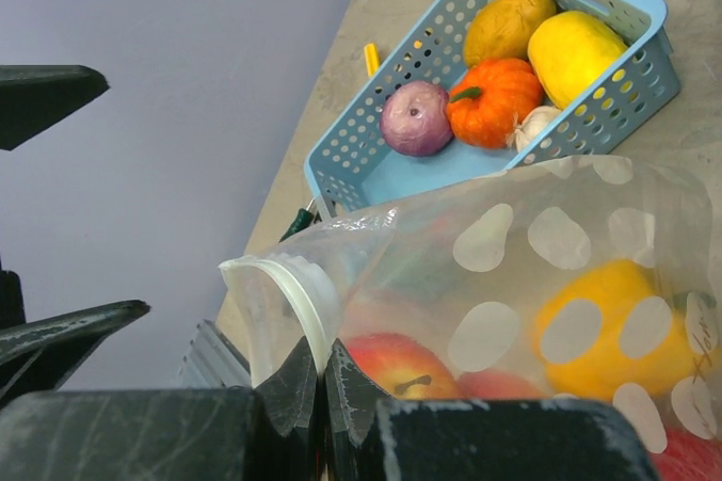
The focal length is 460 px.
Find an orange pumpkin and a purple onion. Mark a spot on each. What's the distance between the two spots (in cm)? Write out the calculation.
Orange pumpkin: at (497, 94), depth ≈ 39.1 cm
Purple onion: at (415, 128), depth ≈ 45.7 cm
Difference across the image ≈ 5.9 cm
Depth difference = 45.7 - 39.1 = 6.6 cm
Distance = √(difference across the image² + depth difference²) = √(5.9² + 6.6²) = 8.9 cm
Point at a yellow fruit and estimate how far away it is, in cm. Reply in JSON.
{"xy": [575, 46], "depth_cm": 34.0}
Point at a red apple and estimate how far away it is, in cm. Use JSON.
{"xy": [491, 384], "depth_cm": 17.1}
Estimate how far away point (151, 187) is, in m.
0.67
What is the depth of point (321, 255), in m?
0.13
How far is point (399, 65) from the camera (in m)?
0.48
